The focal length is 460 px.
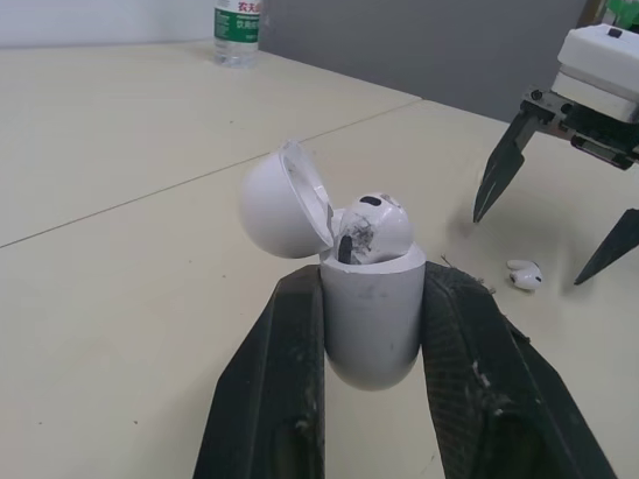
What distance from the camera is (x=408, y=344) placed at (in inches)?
3.32

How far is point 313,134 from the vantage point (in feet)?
1.542

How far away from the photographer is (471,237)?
12.61 inches

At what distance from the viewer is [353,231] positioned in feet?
0.267

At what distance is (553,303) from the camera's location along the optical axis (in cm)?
26.8

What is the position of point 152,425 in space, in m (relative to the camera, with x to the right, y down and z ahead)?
(-0.061, 0.068, 0.170)

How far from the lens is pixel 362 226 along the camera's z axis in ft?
0.265

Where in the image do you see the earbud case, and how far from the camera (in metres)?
[369, 323], 0.081 metres

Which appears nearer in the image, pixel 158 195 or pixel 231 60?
pixel 158 195

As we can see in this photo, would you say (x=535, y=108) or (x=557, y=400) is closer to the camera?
(x=557, y=400)

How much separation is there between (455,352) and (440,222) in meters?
0.277

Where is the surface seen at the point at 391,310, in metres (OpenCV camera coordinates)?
(0.012, 0.012, 0.080)

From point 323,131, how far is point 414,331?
41.9cm

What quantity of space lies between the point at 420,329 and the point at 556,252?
27.8 cm

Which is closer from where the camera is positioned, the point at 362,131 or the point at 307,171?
the point at 307,171

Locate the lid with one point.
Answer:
(276, 203)

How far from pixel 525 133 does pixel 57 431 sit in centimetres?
26.7

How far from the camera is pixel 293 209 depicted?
8.1 cm

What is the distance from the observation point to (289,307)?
0.249 feet
